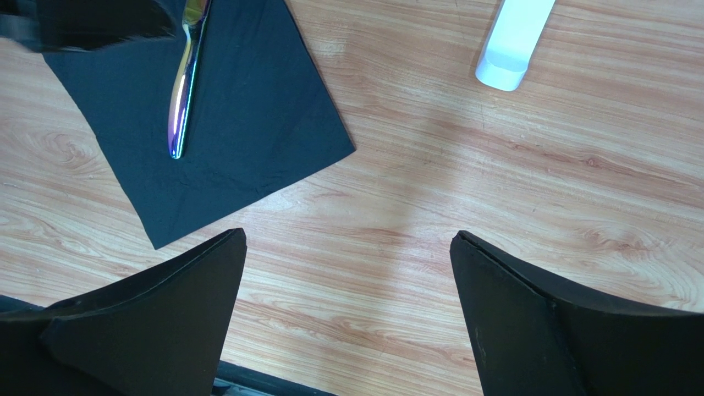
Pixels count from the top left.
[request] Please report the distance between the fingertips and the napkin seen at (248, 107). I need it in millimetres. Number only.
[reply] 176
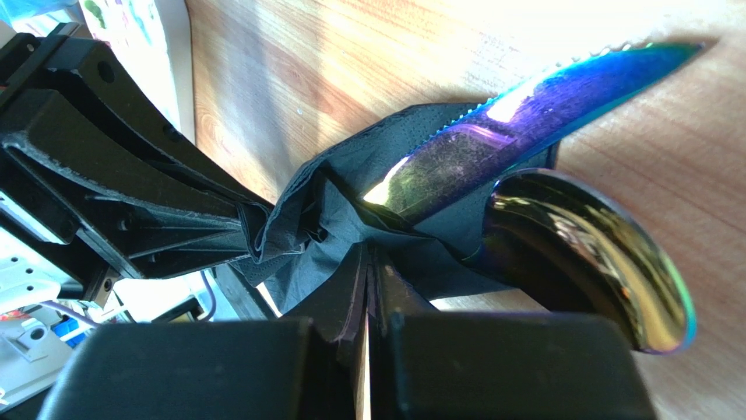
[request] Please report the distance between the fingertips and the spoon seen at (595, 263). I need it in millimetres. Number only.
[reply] 84
